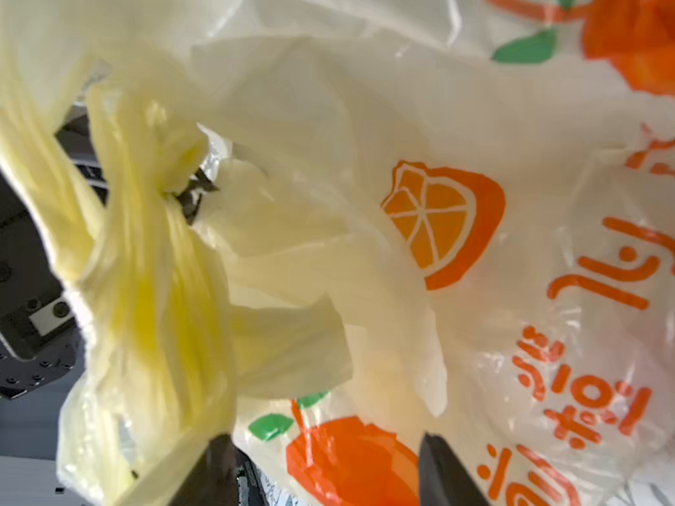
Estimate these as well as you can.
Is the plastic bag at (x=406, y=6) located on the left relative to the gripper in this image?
no
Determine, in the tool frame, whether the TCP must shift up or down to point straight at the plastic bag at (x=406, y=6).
up
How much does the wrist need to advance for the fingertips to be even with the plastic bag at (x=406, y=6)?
0.6 cm
